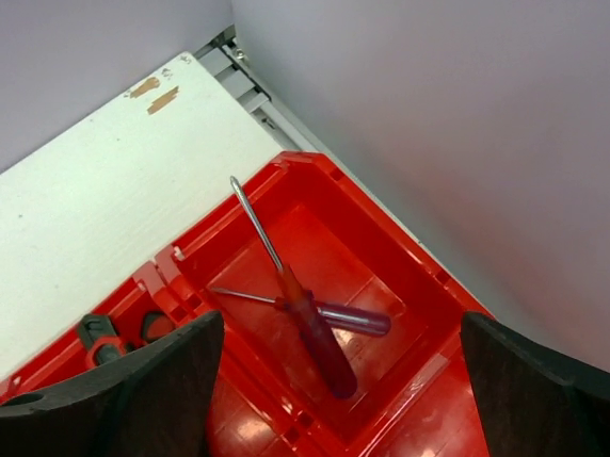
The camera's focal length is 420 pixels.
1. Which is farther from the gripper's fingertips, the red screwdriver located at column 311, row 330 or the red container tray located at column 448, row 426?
The red container tray.
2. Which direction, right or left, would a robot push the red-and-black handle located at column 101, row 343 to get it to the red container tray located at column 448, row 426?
Right.
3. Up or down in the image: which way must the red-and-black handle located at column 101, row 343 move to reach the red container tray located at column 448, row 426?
Down.
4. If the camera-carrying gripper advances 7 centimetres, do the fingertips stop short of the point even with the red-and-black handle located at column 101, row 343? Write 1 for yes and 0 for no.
0
